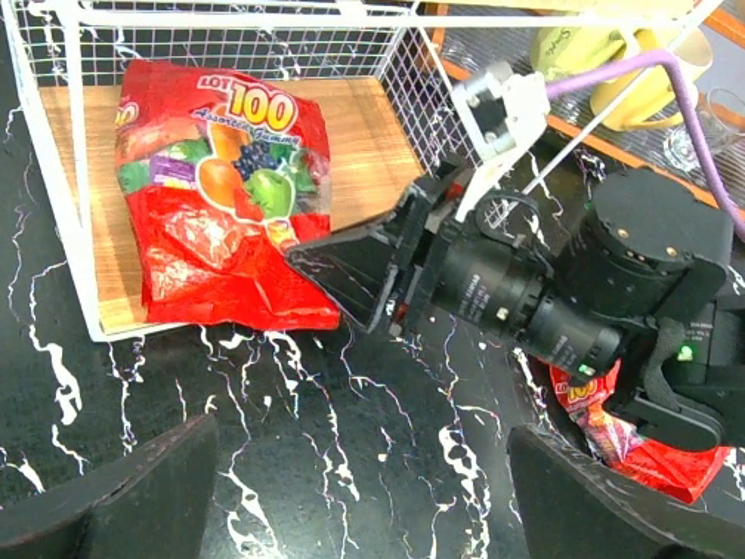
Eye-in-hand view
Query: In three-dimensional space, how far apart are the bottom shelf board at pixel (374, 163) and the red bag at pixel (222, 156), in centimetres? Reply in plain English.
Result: Going straight from the bottom shelf board at pixel (374, 163) to the red bag at pixel (222, 156) covers 16cm.
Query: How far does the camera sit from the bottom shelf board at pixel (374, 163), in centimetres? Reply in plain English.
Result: The bottom shelf board at pixel (374, 163) lies at roughly 49cm from the camera.
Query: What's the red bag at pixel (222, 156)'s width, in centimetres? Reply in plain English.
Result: From the image, the width of the red bag at pixel (222, 156) is estimated at 14cm.
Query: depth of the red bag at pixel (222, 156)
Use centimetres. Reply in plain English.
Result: The estimated depth of the red bag at pixel (222, 156) from the camera is 37cm.
